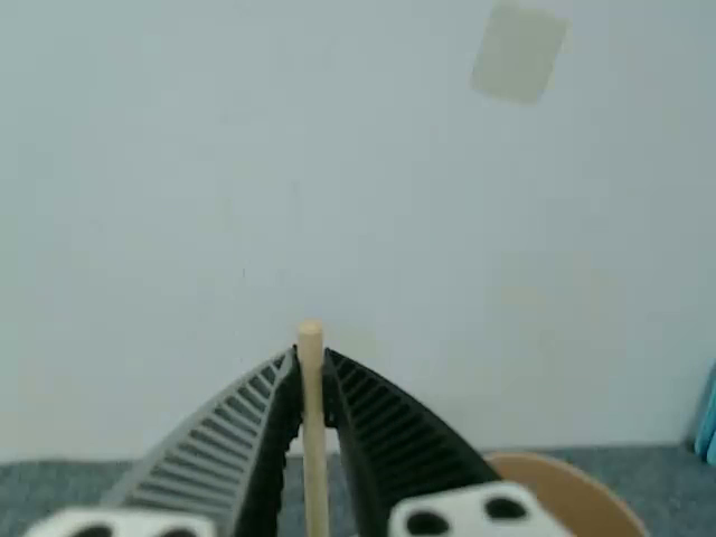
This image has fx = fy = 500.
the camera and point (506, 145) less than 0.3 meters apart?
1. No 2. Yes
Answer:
1
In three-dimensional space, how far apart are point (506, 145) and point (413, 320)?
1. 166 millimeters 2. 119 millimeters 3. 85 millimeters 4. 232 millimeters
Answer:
1
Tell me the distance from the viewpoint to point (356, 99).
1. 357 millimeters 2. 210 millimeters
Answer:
1
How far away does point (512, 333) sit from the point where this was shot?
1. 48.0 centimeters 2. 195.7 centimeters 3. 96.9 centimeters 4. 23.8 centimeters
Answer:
1
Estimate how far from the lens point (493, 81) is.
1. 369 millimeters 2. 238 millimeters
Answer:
1
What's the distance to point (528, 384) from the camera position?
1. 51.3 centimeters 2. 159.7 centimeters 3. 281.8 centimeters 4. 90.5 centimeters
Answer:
1
